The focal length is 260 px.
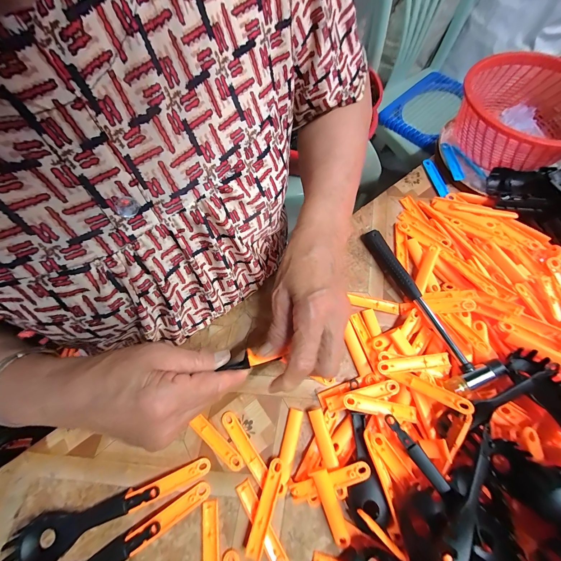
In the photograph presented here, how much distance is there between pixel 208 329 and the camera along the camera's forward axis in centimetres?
30.1

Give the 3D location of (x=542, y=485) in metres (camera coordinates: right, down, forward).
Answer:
(0.201, 0.157, 0.195)

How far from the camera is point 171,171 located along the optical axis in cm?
16.7

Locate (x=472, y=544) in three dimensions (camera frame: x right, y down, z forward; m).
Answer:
(0.145, 0.199, 0.193)

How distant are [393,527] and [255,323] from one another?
0.727 ft

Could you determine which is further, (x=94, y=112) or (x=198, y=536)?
(x=198, y=536)

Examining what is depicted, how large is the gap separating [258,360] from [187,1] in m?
0.240

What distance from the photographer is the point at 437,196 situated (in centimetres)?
37.1

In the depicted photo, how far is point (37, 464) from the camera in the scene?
256 millimetres

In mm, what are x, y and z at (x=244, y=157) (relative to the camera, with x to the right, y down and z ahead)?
(-28, -94, 195)

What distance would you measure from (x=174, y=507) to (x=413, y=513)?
21.1 cm

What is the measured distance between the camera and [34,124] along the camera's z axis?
4.72 inches

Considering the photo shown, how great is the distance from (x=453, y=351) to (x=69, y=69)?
36.2cm

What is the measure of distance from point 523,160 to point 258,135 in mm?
358

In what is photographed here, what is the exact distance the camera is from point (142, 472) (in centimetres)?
25.1

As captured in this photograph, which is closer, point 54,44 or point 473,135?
point 54,44

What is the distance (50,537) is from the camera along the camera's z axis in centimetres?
23.3

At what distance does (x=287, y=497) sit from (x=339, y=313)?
19.0cm

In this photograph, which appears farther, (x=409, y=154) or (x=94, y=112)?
(x=409, y=154)

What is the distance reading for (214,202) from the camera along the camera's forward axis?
0.195m

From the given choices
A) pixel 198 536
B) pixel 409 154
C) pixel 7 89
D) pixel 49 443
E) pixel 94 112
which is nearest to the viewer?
pixel 7 89

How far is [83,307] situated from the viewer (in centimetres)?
18.4

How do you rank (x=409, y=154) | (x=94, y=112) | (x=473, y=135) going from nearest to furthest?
1. (x=94, y=112)
2. (x=473, y=135)
3. (x=409, y=154)
